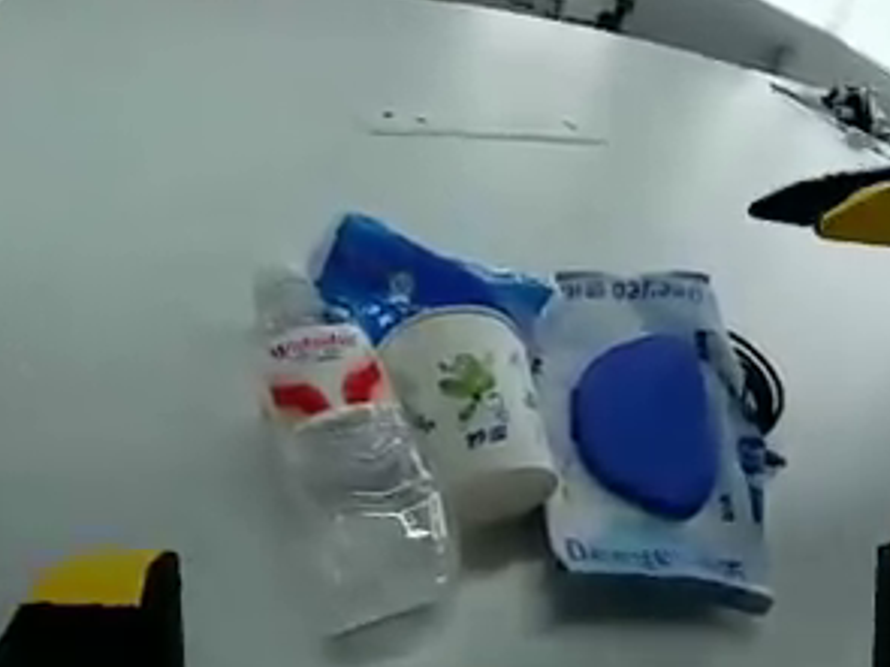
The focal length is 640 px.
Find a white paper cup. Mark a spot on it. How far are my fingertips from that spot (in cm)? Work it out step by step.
Where the fingertips would meet: pixel (516, 521), depth ≈ 12.4 cm
White paper cup: pixel (460, 360), depth ≈ 26.4 cm
Forward = object depth - fingertip depth = 26.4 - 12.4 = 14.0 cm
Right of the fingertips ≈ -2.6 cm
Down from the fingertips ≈ -1.5 cm
Distance = √(forward² + right² + down²) = √(14.0² + (-2.6)² + (-1.5)²) = 14.3 cm
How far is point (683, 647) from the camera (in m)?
0.240
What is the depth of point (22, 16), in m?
0.565
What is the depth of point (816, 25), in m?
2.466
